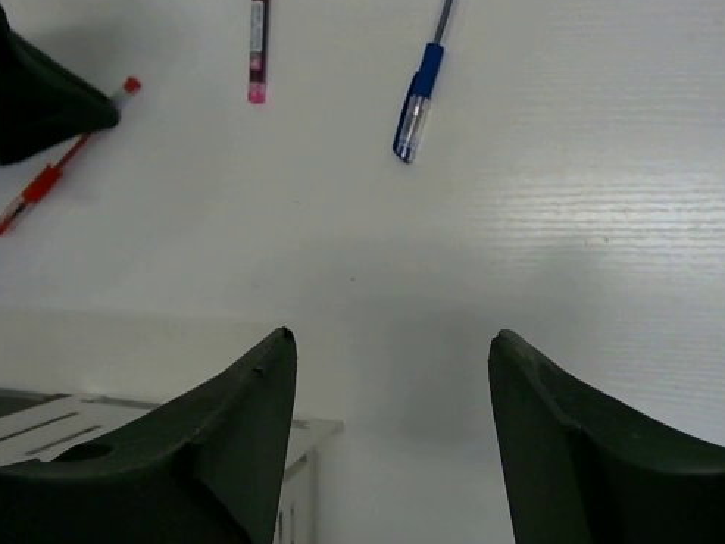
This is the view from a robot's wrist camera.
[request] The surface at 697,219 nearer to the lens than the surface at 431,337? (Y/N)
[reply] Y
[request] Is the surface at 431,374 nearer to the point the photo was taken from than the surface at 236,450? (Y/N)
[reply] N
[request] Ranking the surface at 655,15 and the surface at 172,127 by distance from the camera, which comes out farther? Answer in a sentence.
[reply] Comparing the surface at 655,15 with the surface at 172,127, the object at greater depth is the surface at 172,127.
